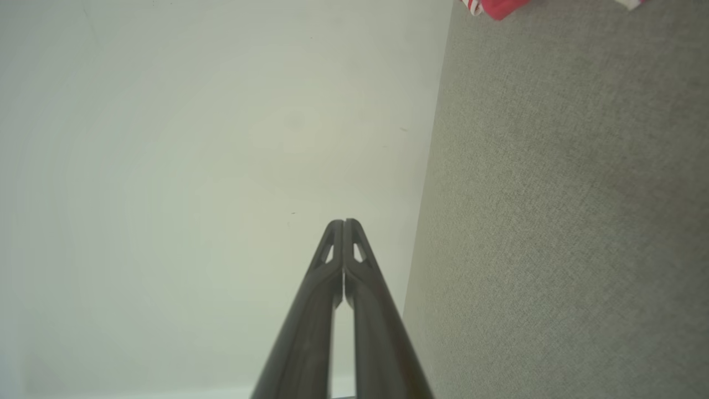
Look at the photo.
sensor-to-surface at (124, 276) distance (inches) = 25.2
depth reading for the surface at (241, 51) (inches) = 17.5
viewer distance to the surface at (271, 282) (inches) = 26.7
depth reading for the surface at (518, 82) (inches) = 7.2
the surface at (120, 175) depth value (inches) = 20.4
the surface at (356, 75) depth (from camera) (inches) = 18.5
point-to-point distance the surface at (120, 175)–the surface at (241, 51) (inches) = 13.5
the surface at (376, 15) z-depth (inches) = 16.6
